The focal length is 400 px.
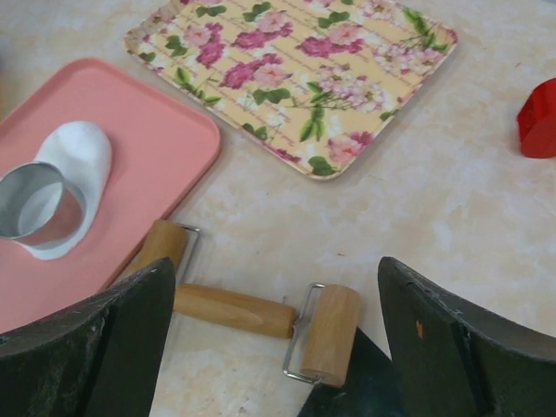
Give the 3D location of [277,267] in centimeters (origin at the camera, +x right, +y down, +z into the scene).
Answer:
(-0.1, 4.7, 32.1)

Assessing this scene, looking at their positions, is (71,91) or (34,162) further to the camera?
(71,91)

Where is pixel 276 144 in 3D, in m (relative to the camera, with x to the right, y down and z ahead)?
(-0.002, -0.059, 0.370)

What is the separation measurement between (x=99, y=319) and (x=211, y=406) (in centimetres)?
22.7

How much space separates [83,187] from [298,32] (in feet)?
0.873

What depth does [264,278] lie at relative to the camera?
0.319 metres

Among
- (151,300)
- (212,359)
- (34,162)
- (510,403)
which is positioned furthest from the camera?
(34,162)

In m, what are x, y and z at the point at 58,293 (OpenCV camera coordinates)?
(-0.182, 0.070, 0.336)

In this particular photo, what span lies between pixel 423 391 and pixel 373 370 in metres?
0.194

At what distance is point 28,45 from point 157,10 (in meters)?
0.167

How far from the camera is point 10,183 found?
352 mm

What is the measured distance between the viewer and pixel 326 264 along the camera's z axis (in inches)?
12.50

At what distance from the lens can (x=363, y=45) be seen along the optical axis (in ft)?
1.333

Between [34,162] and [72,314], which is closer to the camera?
[72,314]

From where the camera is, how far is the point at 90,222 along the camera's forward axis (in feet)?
1.180

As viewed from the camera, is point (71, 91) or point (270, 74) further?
point (71, 91)

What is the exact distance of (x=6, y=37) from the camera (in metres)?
0.495

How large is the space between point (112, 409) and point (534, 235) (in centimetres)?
31.9

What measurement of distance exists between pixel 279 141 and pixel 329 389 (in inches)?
8.37

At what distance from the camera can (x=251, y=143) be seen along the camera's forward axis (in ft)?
1.238

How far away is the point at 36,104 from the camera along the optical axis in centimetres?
43.4

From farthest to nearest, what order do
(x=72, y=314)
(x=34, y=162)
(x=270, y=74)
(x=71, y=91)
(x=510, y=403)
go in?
(x=71, y=91) → (x=270, y=74) → (x=34, y=162) → (x=72, y=314) → (x=510, y=403)

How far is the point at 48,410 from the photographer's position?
68mm
